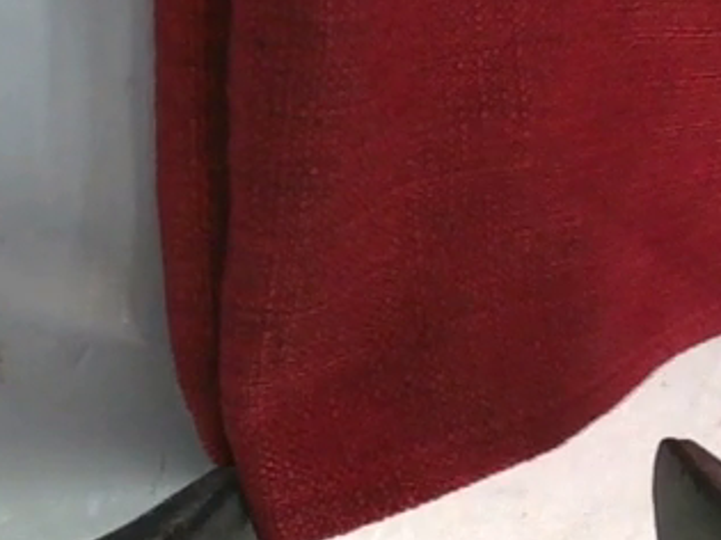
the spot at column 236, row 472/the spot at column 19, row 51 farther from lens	The spot at column 236, row 472
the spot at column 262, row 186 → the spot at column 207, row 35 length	1.8 cm
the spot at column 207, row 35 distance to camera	11.3 cm
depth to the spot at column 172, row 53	11.4 cm
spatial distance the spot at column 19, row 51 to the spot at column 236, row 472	6.0 cm
